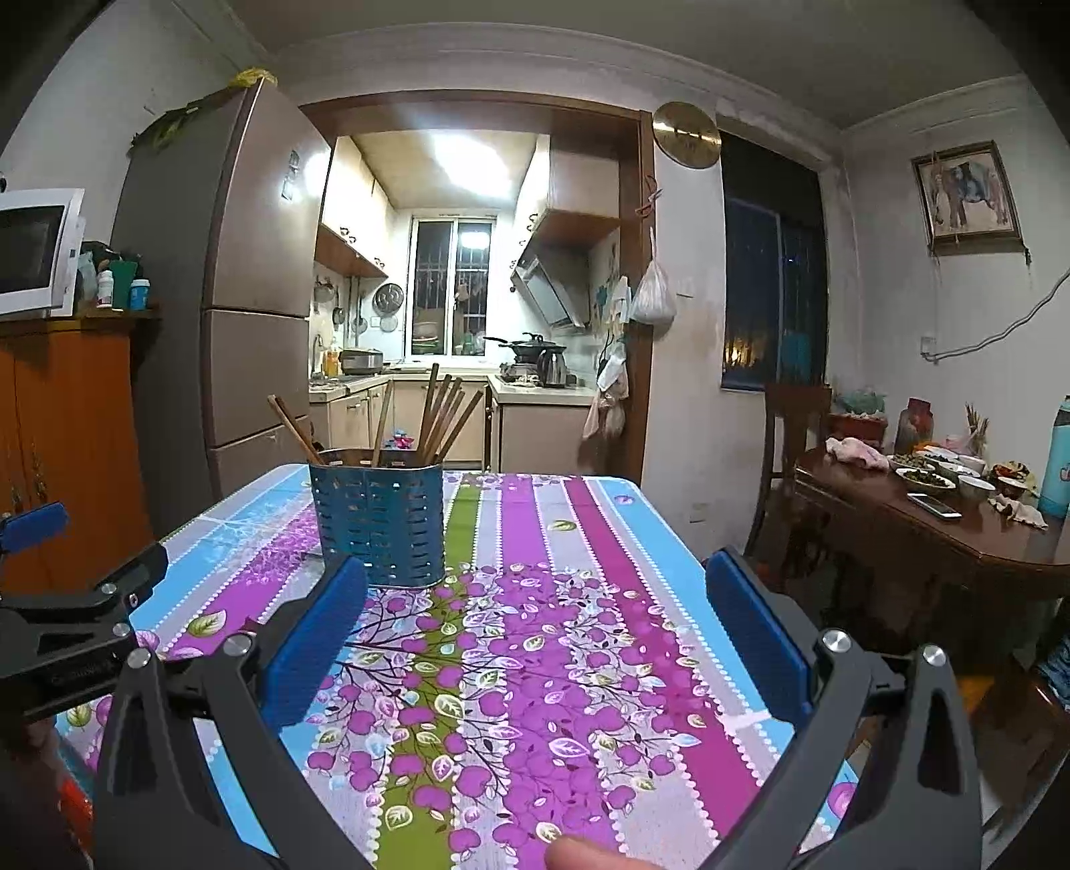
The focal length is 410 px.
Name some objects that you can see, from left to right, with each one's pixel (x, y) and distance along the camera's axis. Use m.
1. wooden cabinet: [348, 418], 2.045 m
2. wooden cabinet: [358, 214], 2.243 m
3. blue metal utensil holder: [388, 516], 0.402 m
4. wooden cabinet: [525, 438], 1.901 m
5. white plastic bag: [654, 302], 1.498 m
6. round gold plate: [683, 132], 1.379 m
7. wooden chair: [803, 409], 1.712 m

